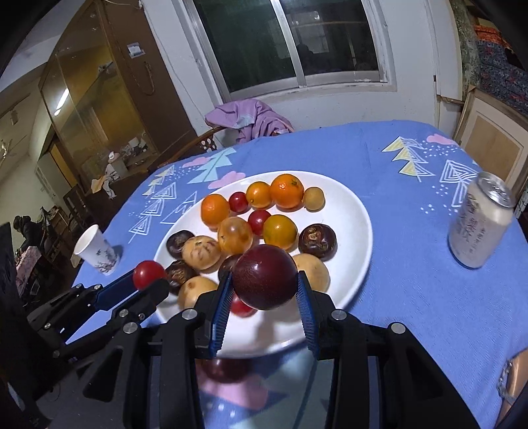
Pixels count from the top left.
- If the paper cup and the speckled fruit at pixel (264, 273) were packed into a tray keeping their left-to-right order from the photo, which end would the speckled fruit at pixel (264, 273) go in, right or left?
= right
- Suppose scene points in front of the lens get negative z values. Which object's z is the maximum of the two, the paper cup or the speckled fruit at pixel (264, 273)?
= the speckled fruit
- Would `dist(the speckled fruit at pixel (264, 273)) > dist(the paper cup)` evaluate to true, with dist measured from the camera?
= no
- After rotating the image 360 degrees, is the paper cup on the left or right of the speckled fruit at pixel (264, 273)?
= left
